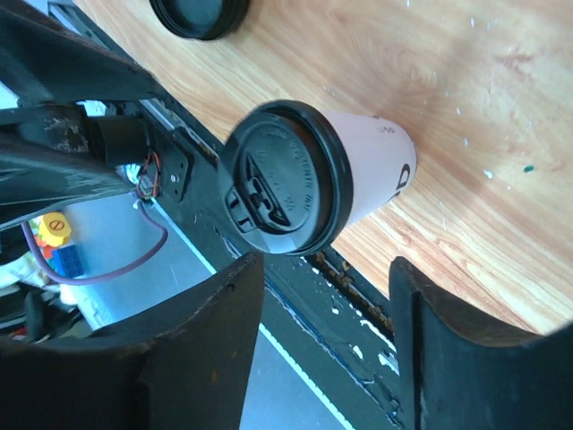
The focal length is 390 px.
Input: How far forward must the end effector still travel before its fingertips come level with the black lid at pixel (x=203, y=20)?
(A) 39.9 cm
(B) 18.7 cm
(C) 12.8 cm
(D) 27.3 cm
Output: D
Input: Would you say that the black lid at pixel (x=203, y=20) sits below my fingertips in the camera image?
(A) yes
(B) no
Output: B
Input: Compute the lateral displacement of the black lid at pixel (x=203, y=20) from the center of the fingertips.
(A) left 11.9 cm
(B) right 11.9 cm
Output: A
